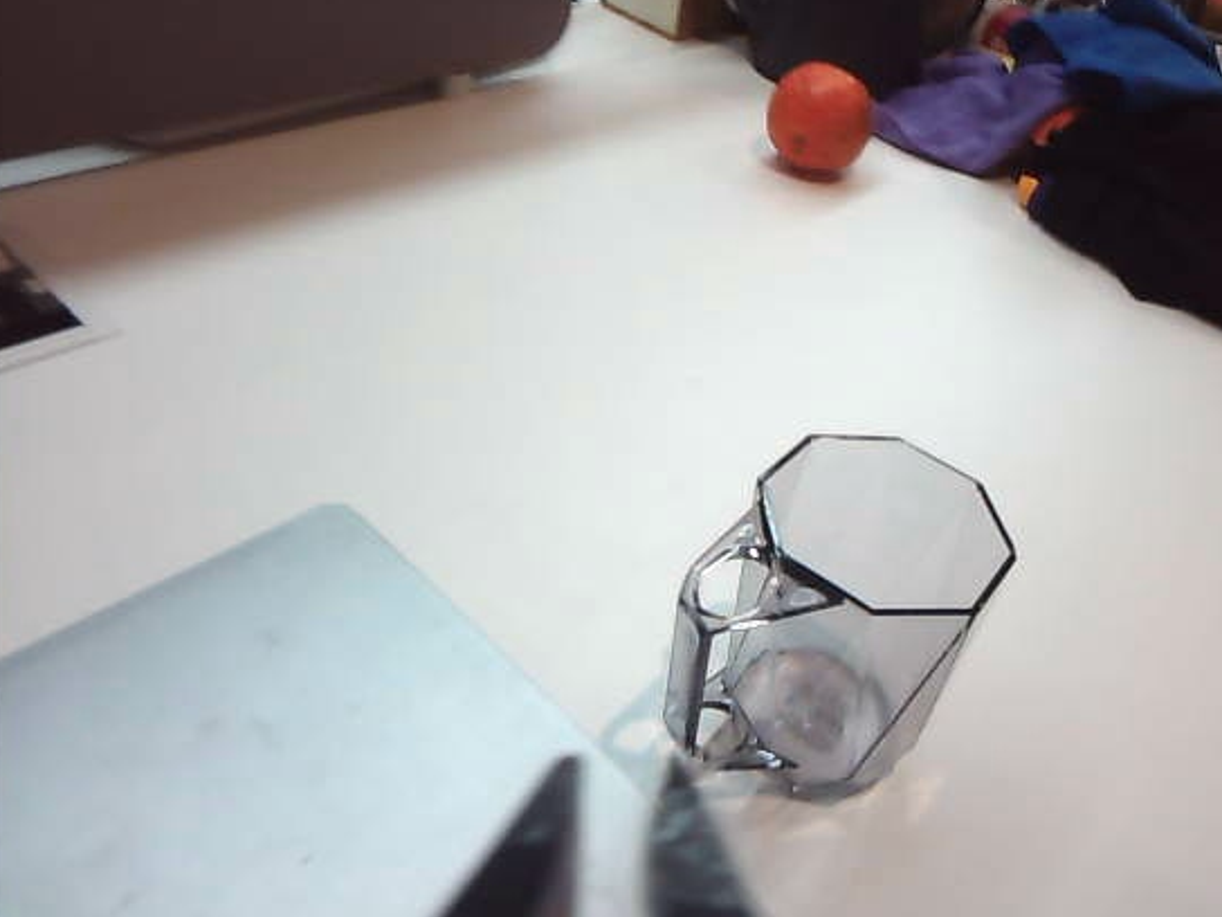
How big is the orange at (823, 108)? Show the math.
Real size ≈ 8.3 cm
Opposite edges: (791, 173), (842, 71)
Size in pixels = √((842 - 791)² + (173 - 71)²) = 114 px
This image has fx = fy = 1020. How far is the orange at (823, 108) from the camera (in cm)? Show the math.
Distance from the camera = focal length · real size / size in pixels = 1020 · 8.3 / 114 = 74.3 cm
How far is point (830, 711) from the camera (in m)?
0.314
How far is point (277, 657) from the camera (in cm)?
33.1
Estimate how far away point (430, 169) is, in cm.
65.7
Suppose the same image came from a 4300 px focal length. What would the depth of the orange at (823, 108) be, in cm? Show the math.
Distance from the camera = focal length · real size / size in pixels = 4300 · 8.3 / 114 = 313.1 cm
